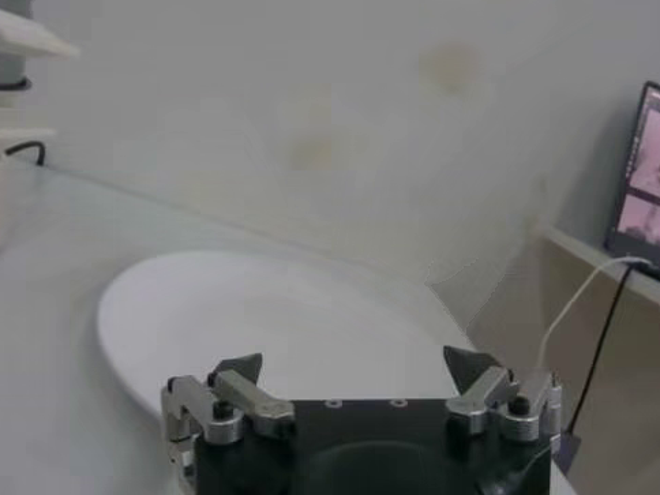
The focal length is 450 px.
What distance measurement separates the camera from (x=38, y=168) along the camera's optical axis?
0.623m

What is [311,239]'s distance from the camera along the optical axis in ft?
2.320

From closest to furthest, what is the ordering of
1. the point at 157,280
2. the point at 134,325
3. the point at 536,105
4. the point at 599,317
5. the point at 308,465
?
the point at 308,465, the point at 134,325, the point at 157,280, the point at 599,317, the point at 536,105

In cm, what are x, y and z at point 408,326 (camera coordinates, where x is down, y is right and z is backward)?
(9.6, 9.5, -54.7)

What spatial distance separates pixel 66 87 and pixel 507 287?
2.433ft

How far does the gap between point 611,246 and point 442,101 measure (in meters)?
0.325

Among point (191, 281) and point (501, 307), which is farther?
point (501, 307)

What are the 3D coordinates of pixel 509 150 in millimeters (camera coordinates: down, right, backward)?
(-153, 284, -711)

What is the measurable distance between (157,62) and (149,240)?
25.9 centimetres

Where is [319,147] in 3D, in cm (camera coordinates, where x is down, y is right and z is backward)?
(-14.8, -1.5, -67.4)

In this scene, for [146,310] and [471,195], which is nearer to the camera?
[146,310]

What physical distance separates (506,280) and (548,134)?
24.8cm

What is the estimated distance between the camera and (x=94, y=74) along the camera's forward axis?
0.610m

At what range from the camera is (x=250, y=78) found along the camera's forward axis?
0.636 metres

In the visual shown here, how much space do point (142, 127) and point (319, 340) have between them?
16.20 inches

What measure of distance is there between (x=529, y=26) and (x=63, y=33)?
2.126ft

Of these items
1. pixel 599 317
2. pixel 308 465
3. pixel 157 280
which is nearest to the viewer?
pixel 308 465

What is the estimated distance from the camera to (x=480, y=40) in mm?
661

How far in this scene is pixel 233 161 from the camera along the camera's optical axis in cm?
66.4

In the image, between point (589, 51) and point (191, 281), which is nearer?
point (191, 281)

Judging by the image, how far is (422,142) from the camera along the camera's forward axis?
2.267 ft

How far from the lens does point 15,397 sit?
0.867 feet

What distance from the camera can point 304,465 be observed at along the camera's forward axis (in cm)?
12.9
